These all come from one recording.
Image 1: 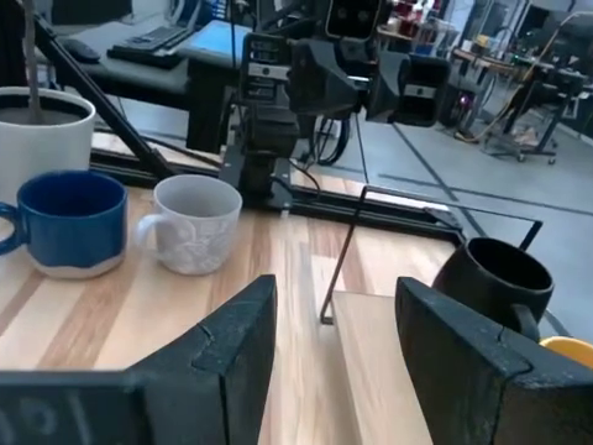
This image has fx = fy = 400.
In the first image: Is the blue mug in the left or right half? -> Left.
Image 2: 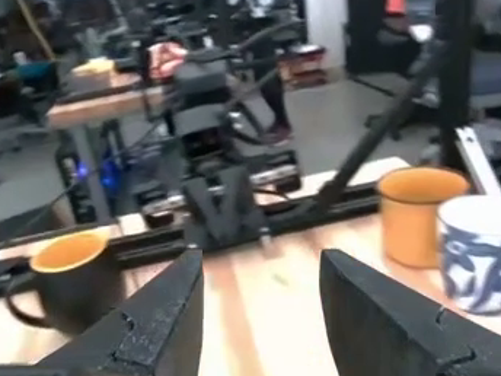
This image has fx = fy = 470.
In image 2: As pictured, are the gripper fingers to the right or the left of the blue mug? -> Left.
